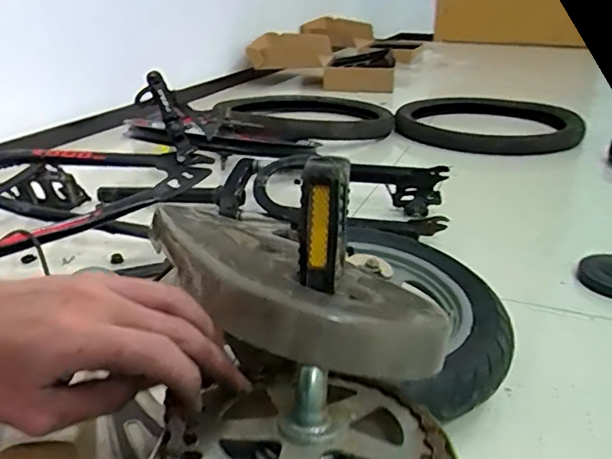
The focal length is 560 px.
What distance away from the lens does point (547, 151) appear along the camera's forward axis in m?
1.412

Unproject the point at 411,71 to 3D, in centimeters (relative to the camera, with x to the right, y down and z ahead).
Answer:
(50.3, -75.0, 265.7)

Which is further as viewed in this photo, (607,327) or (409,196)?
(409,196)

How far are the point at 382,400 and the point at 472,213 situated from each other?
104.2cm

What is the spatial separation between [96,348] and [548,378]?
487mm

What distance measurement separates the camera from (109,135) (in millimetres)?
1158

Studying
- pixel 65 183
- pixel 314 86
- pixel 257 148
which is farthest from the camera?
pixel 314 86

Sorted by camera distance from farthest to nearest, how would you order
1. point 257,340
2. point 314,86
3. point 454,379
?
1. point 314,86
2. point 454,379
3. point 257,340

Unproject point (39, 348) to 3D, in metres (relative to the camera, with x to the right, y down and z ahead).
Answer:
(-0.118, 0.052, 0.247)

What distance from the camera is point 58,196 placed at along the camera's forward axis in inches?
37.69

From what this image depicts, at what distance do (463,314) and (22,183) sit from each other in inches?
29.04

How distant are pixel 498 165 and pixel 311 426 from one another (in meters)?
1.281

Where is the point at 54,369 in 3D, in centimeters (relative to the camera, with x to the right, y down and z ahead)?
(-11.4, 6.3, 25.3)

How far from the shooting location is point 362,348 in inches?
10.15

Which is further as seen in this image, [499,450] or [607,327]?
[607,327]

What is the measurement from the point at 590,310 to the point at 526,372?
0.207 meters

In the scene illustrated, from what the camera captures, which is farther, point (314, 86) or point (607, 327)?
point (314, 86)

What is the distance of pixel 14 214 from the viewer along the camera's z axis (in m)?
0.779

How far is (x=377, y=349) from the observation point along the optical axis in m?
0.259

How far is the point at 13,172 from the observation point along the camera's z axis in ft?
2.958

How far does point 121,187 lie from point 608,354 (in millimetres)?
799

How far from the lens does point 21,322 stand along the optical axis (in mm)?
253

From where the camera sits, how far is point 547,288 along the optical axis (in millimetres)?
794
